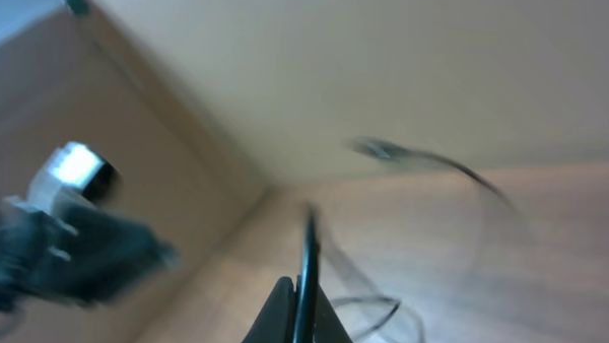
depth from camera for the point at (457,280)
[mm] 390 millimetres
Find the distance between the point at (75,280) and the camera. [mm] 249 millimetres
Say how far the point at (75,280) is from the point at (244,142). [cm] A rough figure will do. 76 centimetres
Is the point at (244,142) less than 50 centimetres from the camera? no
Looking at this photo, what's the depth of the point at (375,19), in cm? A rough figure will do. 46 centimetres
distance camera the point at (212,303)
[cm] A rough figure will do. 72 centimetres
